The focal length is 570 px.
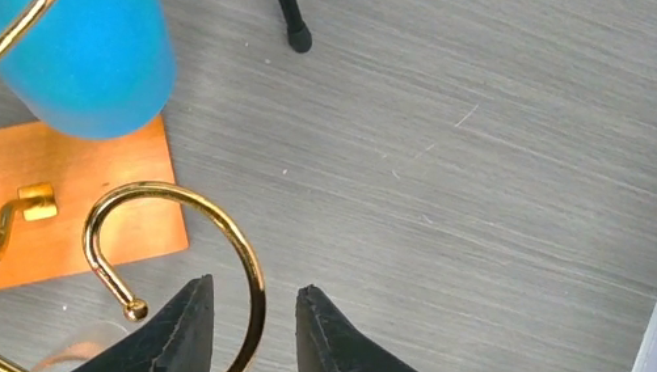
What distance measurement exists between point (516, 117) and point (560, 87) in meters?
0.050

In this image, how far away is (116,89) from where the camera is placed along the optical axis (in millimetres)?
214

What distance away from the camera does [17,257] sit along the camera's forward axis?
409 millimetres

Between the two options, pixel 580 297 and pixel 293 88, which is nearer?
pixel 293 88

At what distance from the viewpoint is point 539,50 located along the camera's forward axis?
1.738 ft

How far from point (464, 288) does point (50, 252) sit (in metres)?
0.352

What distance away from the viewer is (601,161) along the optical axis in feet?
1.790

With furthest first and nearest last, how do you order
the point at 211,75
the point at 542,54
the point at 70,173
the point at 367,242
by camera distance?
the point at 542,54 > the point at 367,242 > the point at 211,75 > the point at 70,173

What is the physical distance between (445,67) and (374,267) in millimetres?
183

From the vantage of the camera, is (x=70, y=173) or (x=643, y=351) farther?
(x=643, y=351)

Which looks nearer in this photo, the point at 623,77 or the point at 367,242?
the point at 367,242

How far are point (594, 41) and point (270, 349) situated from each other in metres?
0.395

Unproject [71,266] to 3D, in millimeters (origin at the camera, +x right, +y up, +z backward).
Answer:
(-200, -62, -418)

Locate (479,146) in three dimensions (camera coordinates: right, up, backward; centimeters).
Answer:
(12.9, 3.4, -51.8)

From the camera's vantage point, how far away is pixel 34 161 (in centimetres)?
41.2

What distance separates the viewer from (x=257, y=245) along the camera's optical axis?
1.548 ft

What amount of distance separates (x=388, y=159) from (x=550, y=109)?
0.154 m

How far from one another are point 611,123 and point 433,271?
21.2cm

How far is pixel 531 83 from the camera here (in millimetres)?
529

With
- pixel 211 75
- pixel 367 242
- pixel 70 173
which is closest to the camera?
pixel 70 173

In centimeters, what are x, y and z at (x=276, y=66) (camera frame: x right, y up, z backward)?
(-4.5, 9.9, -47.5)

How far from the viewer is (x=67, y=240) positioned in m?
0.417

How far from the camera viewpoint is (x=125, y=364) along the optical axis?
8.4 cm
